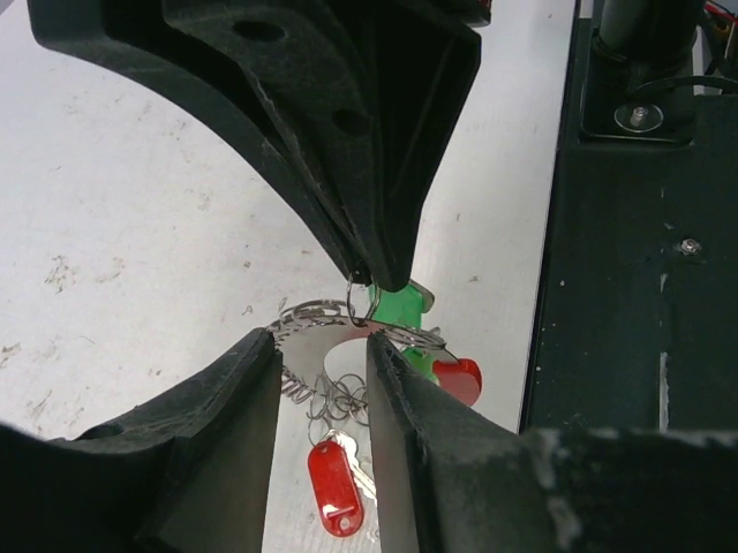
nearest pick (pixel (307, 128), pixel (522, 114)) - Pixel (307, 128)
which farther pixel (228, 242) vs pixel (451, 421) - Pixel (228, 242)
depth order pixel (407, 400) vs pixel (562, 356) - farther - Pixel (562, 356)
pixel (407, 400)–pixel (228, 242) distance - 30.0cm
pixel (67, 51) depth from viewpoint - 8.6cm
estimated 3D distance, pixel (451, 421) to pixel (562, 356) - 22.8cm
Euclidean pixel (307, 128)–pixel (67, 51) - 4.6cm
